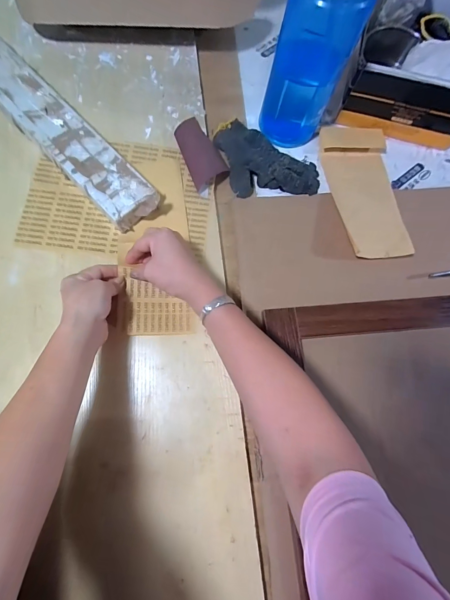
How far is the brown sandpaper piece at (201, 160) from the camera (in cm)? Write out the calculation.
Edges: (181, 122), (214, 182)
Real span ≈ 11.5 cm
Apparent span = sqrt((214 - 181)^2 + (182 - 122)^2) = 68 px
Focal length ≈ 300 px
Depth = focal length * real span / apparent span = 300 * 11.5 / 68 = 50.7 cm
